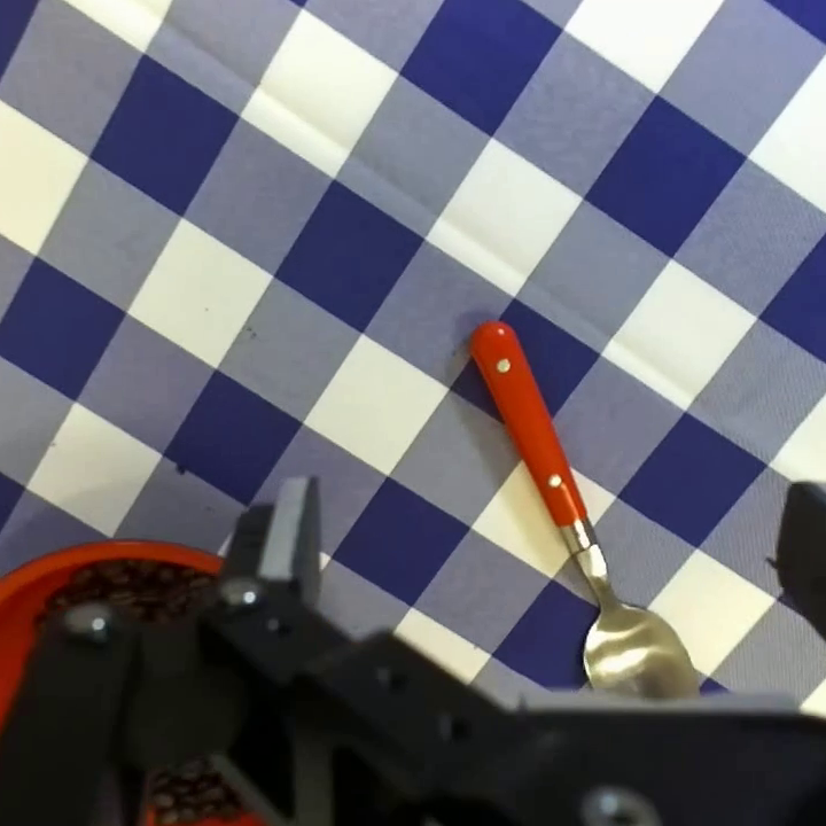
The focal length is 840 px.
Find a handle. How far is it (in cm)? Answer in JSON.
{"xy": [497, 351], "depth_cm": 32.2}
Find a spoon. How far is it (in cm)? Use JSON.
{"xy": [634, 657], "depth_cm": 35.5}
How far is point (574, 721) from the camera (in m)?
0.09
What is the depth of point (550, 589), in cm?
35.4
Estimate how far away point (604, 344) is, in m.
0.33
